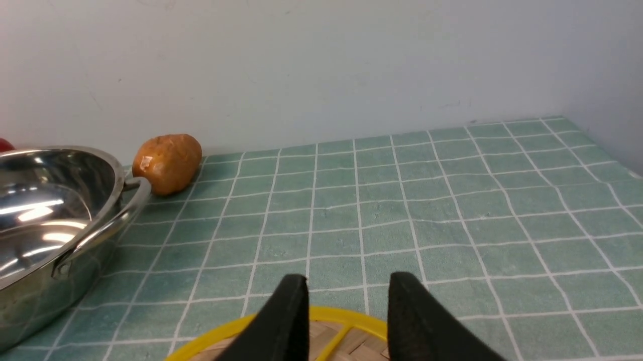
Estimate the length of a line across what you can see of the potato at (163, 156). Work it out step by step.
True size ≈ 6.2 cm
Edges: (146, 140), (191, 181)
Size in pixels = √((191 − 146)² + (181 − 140)²) = 61 px
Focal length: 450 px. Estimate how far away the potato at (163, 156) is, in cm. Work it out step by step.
Depth = focal length × true size / size in pixels = 450 × 6.2 / 61 = 45.7 cm
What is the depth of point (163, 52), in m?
0.502
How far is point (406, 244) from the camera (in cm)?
37.1
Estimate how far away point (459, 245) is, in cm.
36.2
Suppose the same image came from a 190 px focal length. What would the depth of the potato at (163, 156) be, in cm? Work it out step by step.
Depth = focal length × true size / size in pixels = 190 × 6.2 / 61 = 19.3 cm
